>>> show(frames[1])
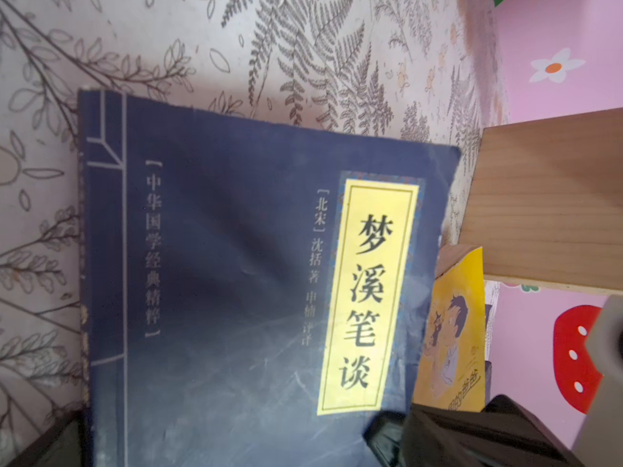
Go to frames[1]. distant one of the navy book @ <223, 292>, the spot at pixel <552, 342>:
spot at pixel <552, 342>
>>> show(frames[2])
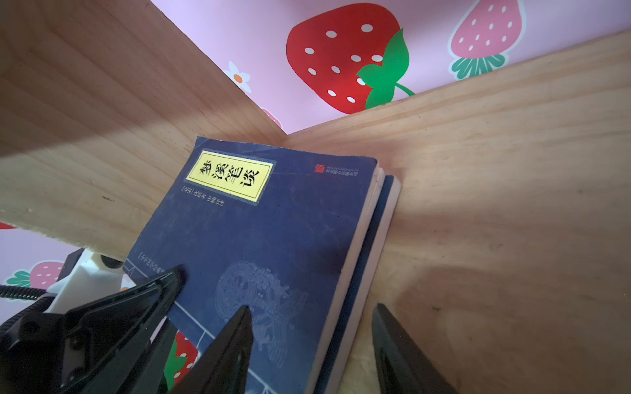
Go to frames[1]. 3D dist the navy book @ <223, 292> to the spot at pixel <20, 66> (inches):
3.1
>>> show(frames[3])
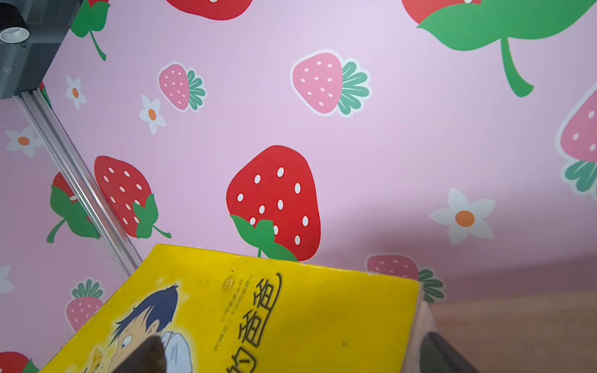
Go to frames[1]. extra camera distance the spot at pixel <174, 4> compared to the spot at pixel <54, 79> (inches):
1.1
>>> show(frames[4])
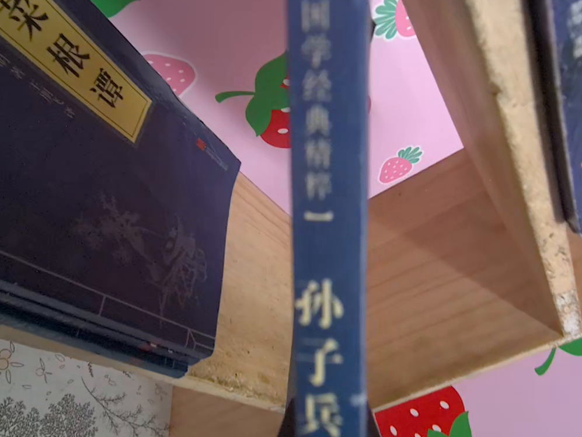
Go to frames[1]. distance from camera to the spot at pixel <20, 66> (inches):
2.7
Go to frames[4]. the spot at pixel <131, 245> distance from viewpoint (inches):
8.1
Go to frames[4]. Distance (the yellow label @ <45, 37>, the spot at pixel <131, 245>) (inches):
3.9
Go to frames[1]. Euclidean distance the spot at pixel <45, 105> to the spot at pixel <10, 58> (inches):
0.5
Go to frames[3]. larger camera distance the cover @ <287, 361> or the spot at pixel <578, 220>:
spot at pixel <578, 220>
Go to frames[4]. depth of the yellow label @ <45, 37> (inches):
7.5
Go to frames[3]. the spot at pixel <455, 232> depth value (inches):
13.6
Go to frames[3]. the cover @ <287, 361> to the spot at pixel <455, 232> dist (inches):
11.6
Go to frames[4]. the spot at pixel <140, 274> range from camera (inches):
8.1
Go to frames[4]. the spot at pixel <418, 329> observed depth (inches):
13.9
